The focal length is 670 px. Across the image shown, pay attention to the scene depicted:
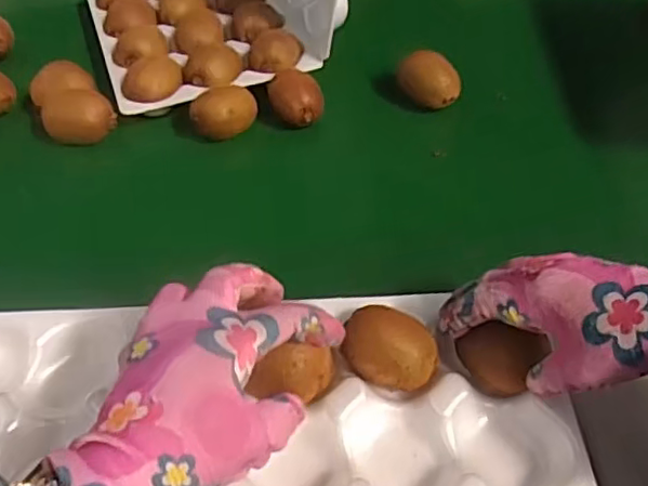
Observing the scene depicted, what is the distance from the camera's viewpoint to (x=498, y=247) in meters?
0.71

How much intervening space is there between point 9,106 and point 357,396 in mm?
515

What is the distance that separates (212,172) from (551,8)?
1.685ft

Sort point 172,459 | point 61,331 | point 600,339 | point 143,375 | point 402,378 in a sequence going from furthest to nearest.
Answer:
point 61,331 → point 402,378 → point 600,339 → point 143,375 → point 172,459

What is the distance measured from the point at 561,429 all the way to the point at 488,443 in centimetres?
4.6

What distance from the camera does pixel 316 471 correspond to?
411mm

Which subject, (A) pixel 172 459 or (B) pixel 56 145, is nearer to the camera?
(A) pixel 172 459

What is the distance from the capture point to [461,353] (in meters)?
0.45

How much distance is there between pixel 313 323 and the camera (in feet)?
1.14

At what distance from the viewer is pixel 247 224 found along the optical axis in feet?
2.52

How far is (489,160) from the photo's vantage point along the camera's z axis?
2.310 feet

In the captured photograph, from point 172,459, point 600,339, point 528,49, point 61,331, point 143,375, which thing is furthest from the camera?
point 528,49

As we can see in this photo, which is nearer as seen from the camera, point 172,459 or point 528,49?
point 172,459

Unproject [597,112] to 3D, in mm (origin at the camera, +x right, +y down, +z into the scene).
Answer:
(375, -179, 914)

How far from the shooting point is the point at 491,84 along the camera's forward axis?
0.72 meters

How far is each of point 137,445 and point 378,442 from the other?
0.19 m

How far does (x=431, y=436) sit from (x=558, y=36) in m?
0.69

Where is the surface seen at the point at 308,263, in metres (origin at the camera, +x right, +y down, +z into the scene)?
(-0.017, 0.024, 0.778)

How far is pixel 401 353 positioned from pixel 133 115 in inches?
16.11

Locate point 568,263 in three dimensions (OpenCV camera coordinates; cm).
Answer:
(14.5, 1.2, 39.5)

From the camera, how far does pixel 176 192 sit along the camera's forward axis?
0.74 m

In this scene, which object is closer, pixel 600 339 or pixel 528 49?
pixel 600 339

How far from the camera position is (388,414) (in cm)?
43.2
